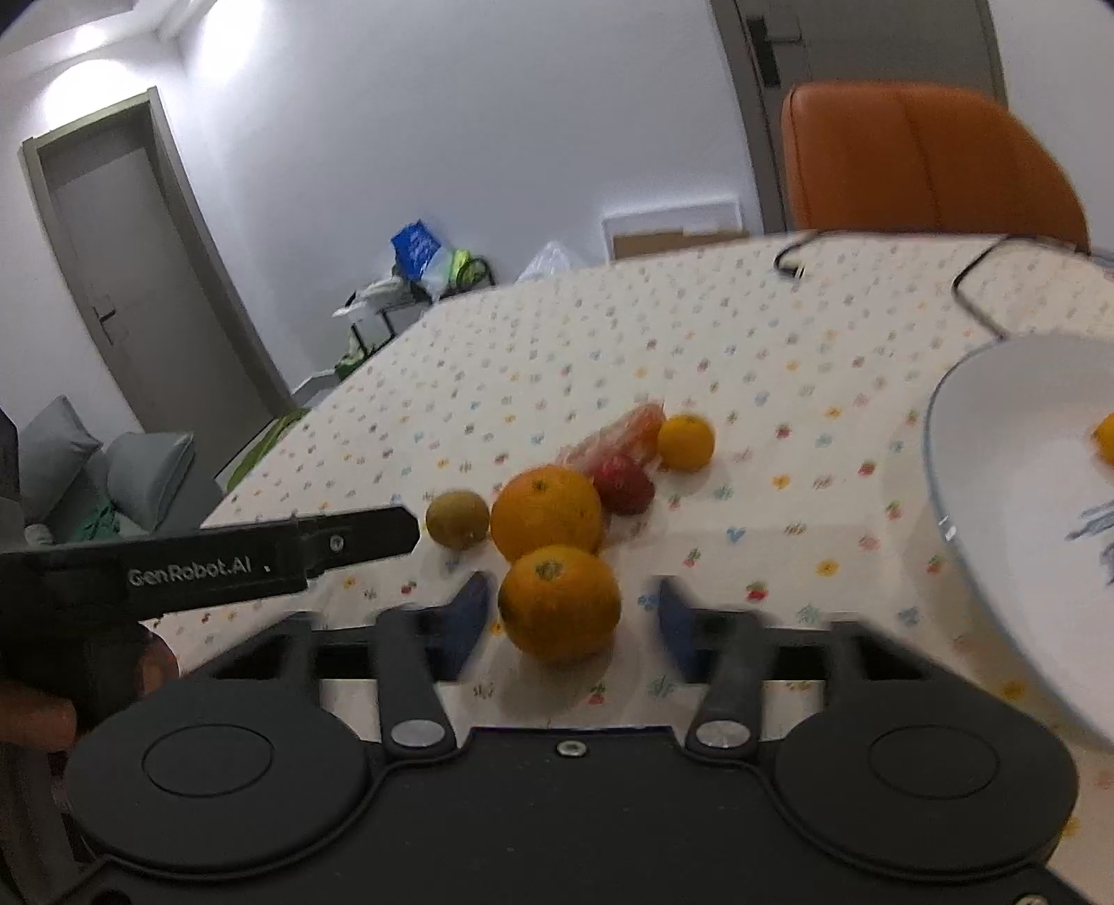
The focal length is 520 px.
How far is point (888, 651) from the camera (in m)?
0.072
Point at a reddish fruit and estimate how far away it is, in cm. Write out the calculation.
Pixel: (624, 488)
Endpoints: (602, 462), (642, 512)
Span in the image = sqrt((642 - 602)^2 + (512 - 462)^2) = 64 px
True span ≈ 2.5 cm
Distance from the camera = focal length * true span / span in the image = 520 * 2.5 / 64 = 20.3 cm
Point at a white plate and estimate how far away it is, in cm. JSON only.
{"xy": [1018, 479], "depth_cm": 14.5}
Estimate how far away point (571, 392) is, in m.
0.305
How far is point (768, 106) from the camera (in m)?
1.180
